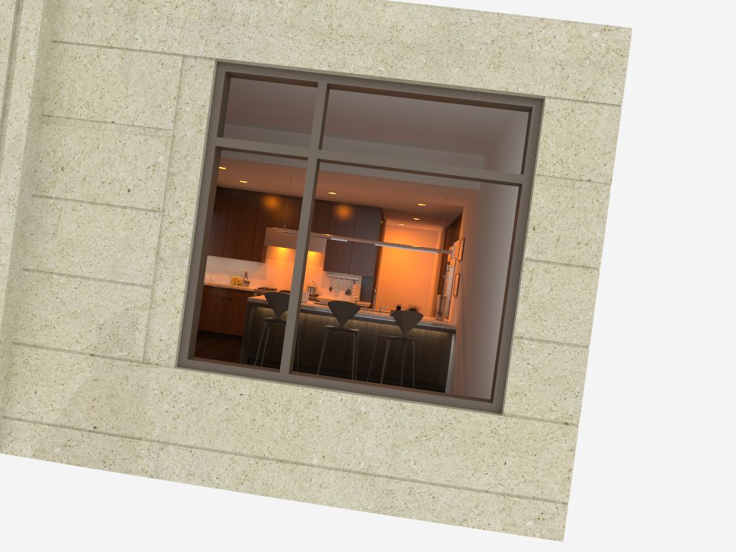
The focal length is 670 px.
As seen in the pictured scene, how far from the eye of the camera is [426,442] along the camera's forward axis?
4.59 meters

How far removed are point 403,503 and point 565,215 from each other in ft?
7.41

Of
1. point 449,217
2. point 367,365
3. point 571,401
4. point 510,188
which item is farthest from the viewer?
point 449,217

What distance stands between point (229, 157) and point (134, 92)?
11.1ft

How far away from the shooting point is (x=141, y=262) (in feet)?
15.5

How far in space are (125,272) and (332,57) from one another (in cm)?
210

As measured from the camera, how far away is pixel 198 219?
478cm

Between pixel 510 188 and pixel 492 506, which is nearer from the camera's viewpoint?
pixel 492 506

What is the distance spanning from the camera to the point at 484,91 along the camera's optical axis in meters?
4.65

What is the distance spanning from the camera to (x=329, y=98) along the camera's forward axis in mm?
6244

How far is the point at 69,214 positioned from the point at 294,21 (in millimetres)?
2100

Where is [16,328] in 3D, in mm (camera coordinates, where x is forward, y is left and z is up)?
(4815, 2523, -374)

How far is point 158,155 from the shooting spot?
473cm

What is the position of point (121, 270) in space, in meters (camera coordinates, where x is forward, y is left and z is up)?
(4.75, 1.74, 0.04)

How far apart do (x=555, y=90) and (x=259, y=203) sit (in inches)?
306

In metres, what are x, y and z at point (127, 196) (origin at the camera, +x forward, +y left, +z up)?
(4.75, 1.70, 0.56)

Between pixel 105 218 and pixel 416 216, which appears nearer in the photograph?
pixel 105 218

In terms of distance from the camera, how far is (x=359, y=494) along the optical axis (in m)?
4.62

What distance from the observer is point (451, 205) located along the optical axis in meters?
9.87

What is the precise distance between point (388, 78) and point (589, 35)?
1.39m

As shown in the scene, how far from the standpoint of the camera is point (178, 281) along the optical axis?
4740mm

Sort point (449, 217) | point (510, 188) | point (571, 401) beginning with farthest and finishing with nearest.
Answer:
point (449, 217) > point (510, 188) > point (571, 401)

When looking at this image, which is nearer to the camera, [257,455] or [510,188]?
[257,455]
